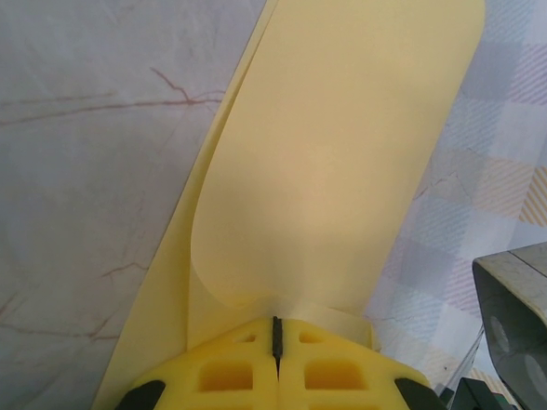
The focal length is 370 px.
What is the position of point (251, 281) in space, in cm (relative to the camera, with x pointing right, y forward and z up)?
(-0.5, 8.3, -1.7)

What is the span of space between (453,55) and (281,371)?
130 mm

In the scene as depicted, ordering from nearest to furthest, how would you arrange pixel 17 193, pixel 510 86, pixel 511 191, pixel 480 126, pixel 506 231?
pixel 17 193, pixel 480 126, pixel 510 86, pixel 511 191, pixel 506 231

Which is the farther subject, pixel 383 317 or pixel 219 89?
pixel 383 317

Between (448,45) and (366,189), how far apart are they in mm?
65

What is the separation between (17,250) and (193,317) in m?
0.035

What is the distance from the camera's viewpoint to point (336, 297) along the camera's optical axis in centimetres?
12.0

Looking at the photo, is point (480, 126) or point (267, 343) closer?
point (267, 343)

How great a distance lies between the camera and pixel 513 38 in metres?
0.201

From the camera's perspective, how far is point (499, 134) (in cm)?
24.8

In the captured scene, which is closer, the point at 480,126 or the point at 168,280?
the point at 168,280

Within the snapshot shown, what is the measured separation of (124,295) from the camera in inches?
2.32

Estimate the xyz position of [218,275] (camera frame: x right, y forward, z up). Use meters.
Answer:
(-0.011, 0.074, -0.014)

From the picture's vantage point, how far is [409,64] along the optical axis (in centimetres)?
11.1

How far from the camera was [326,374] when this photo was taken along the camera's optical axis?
7.0 cm

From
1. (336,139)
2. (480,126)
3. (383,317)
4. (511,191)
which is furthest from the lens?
(511,191)

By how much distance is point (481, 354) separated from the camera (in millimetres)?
576

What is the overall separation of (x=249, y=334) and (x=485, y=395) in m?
0.108

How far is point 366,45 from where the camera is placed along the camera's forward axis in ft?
0.296

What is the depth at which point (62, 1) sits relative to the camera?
0.041 metres

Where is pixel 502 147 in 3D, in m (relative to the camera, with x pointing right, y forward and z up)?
(0.172, 0.271, 0.043)

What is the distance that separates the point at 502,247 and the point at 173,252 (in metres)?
0.517

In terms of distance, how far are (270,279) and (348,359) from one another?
1.06 inches
